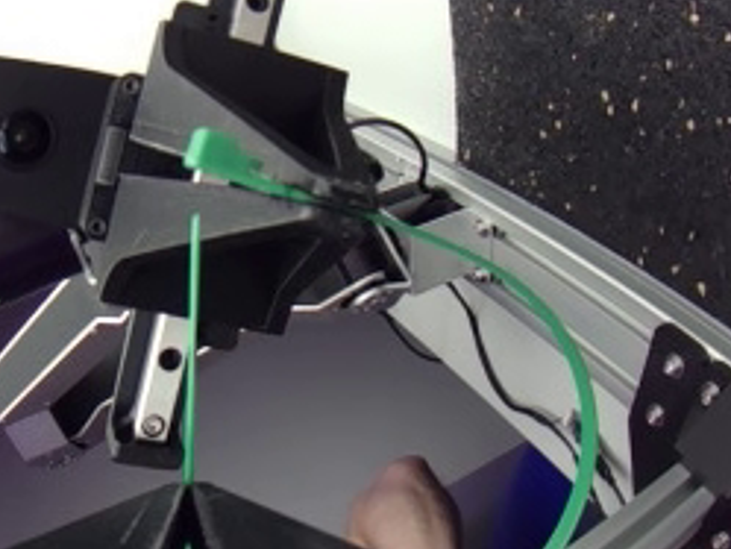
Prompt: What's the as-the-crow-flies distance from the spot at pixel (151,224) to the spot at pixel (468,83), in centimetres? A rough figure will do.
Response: Approx. 39 centimetres

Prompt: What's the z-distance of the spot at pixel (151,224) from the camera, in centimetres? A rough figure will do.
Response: Approx. 13 centimetres

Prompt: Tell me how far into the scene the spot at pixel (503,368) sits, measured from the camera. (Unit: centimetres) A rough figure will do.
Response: Approx. 59 centimetres

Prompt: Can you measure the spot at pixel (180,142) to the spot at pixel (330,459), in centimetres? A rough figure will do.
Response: Approx. 159 centimetres

